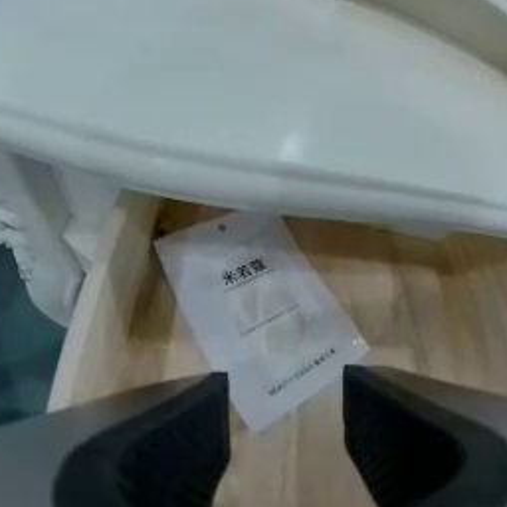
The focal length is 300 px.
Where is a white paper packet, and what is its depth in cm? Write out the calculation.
Pixel: (258, 309)
Endpoints: (200, 223), (314, 394)
Apparent size = √((314 − 200)² + (394 − 223)²) = 206 px
Physical size ≈ 15.7 cm
Depth = focal length × physical size ÷ apparent size = 300 × 15.7 ÷ 206 = 22.9 cm
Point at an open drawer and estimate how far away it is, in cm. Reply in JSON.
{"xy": [446, 294], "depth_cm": 27.7}
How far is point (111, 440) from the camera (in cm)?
4.9
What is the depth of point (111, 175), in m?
0.106
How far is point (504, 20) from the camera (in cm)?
32.1
